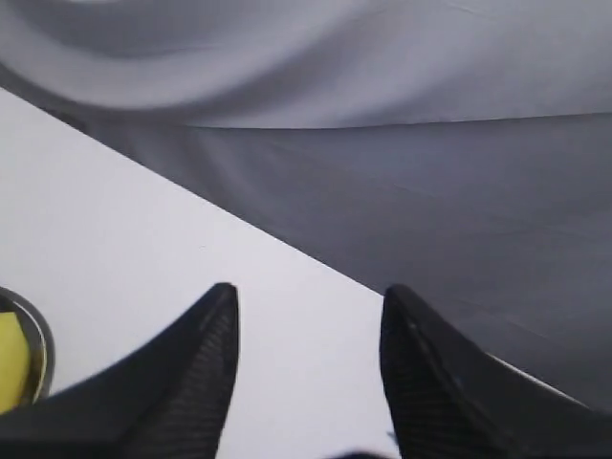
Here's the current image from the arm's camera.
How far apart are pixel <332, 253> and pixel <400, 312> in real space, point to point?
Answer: 113 cm.
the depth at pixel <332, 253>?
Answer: 122 cm.
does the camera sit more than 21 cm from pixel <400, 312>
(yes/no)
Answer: No.
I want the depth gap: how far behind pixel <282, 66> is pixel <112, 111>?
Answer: 30 cm.
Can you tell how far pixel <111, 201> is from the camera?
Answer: 60 cm.
